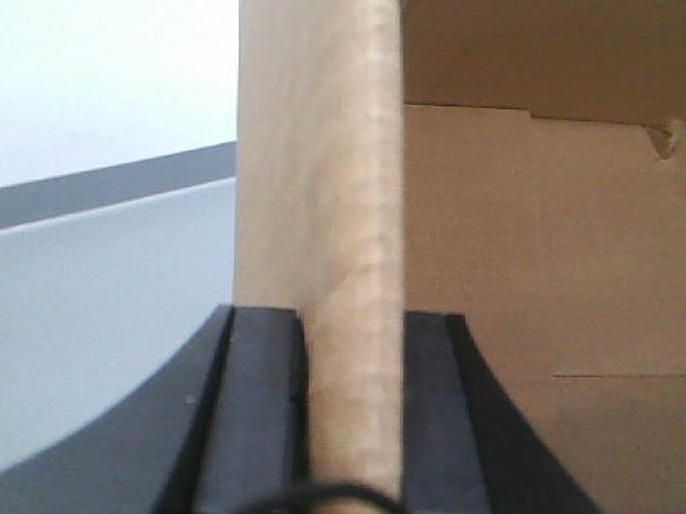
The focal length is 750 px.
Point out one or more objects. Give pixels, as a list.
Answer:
- white panel [70,19]

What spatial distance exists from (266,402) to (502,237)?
0.29 meters

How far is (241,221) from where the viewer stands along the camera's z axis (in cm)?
23.8

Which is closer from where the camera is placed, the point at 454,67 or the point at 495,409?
the point at 495,409

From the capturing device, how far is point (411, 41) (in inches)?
12.10

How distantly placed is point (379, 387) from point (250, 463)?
0.02 metres

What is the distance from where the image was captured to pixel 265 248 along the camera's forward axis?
0.17 m

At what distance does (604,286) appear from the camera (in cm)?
37.8

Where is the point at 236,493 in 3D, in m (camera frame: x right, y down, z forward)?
(-0.011, 0.024, 0.078)

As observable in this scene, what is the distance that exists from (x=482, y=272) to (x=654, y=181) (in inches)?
4.56

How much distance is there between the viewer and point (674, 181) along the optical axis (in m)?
0.40

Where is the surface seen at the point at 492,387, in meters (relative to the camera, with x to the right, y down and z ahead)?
(0.019, 0.016, 0.097)

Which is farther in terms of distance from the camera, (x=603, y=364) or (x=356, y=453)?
(x=603, y=364)

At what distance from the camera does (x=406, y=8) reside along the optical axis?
288 mm

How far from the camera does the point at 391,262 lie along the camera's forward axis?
90 millimetres

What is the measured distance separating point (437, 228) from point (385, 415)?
27.8 centimetres

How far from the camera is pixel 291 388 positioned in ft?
0.31

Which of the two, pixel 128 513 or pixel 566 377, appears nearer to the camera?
pixel 128 513
